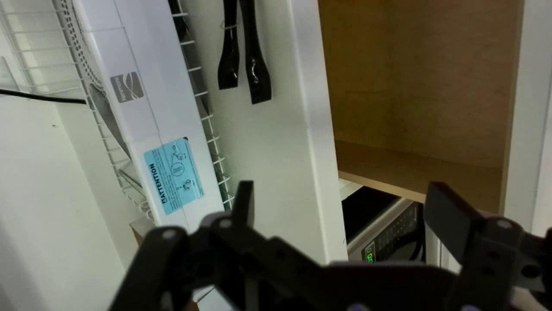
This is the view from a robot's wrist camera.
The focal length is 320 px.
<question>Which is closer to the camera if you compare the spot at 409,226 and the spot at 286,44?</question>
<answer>the spot at 286,44</answer>
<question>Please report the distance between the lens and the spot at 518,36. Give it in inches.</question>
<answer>8.4 in</answer>
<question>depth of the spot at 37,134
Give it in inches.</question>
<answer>27.7 in</answer>
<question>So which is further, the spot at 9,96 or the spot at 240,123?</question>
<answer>the spot at 9,96</answer>
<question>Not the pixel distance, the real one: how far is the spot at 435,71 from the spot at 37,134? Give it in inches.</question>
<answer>31.3 in</answer>
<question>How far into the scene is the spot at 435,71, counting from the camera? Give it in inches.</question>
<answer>14.7 in</answer>
